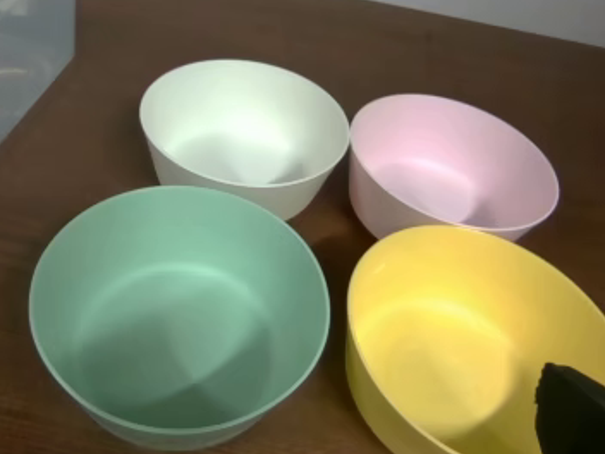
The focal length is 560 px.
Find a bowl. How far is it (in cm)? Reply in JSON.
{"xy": [181, 291], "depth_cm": 27.6}
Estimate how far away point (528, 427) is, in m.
0.246
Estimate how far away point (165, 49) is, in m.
0.452
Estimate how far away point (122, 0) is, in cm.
50.3
